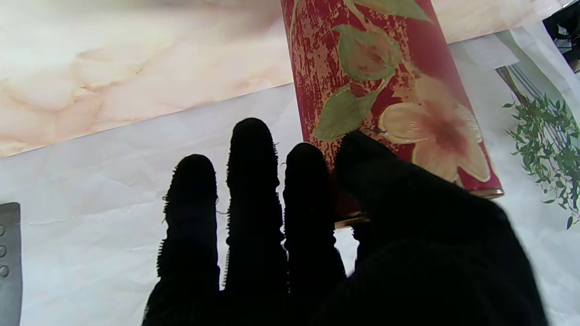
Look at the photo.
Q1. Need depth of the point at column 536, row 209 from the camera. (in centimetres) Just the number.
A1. 50.6

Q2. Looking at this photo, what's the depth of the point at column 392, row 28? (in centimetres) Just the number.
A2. 11.7

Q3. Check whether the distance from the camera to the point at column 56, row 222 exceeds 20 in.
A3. no

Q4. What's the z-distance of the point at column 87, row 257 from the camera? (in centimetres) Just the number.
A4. 26.7

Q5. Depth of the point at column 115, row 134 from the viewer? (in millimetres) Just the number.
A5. 313

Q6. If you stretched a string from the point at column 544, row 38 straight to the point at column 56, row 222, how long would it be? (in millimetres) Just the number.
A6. 1096

